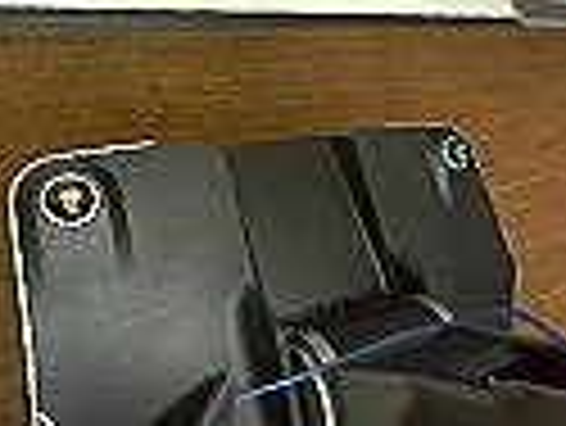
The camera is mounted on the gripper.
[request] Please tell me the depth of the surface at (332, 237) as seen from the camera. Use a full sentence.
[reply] As far as I can tell, the surface at (332, 237) is 55.3 cm from the camera.
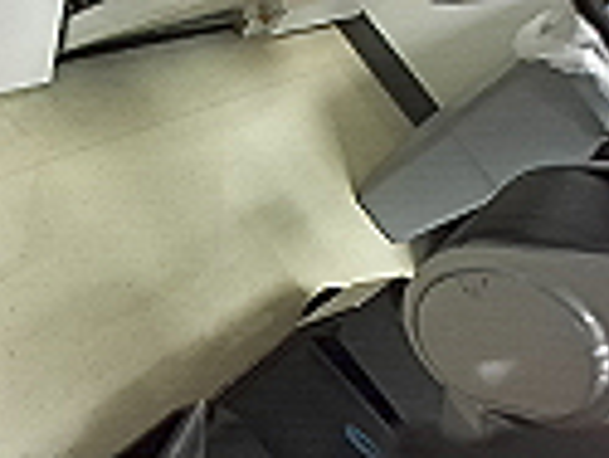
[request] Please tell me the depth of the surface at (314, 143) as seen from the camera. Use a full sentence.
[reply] As far as I can tell, the surface at (314, 143) is 127.6 cm from the camera.
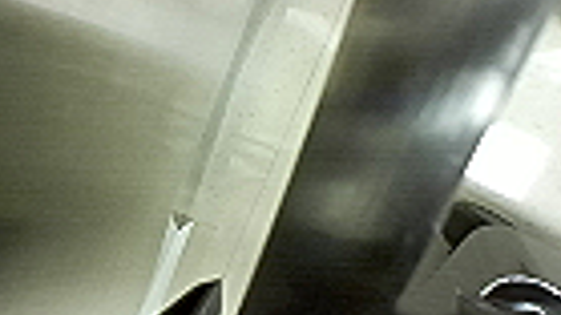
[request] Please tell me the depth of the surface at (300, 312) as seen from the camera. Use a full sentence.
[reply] As far as I can tell, the surface at (300, 312) is 12.3 cm from the camera.
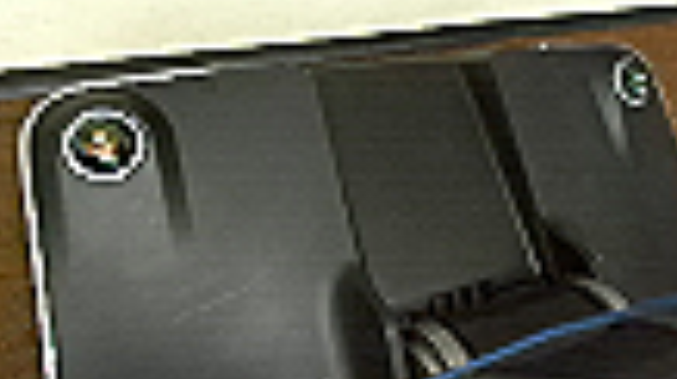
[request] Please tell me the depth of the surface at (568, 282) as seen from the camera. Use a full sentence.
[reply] As far as I can tell, the surface at (568, 282) is 46.3 cm from the camera.
